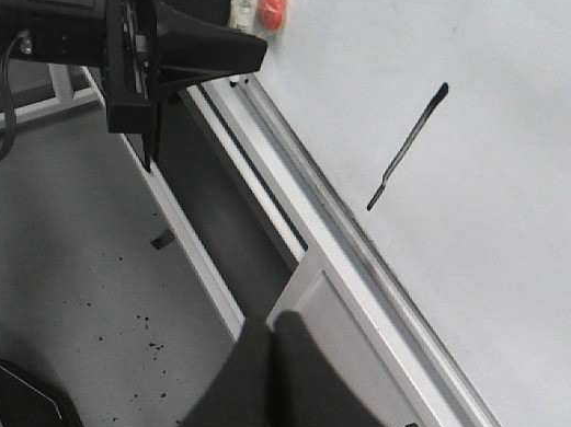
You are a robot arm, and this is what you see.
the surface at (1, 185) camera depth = 120.6 cm
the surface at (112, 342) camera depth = 108.6 cm
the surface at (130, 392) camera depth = 104.6 cm
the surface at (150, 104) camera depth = 25.0 cm
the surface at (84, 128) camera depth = 131.7 cm
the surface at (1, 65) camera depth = 27.0 cm
